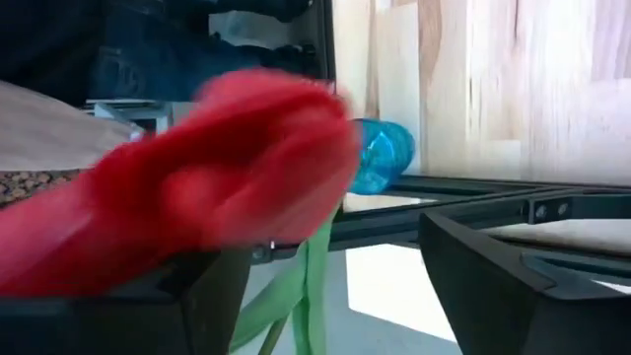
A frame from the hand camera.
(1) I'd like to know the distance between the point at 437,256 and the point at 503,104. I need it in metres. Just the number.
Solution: 0.248
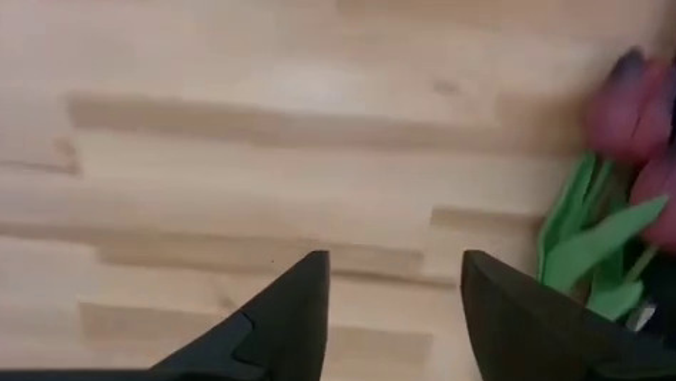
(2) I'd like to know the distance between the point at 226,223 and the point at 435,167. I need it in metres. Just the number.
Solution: 0.115
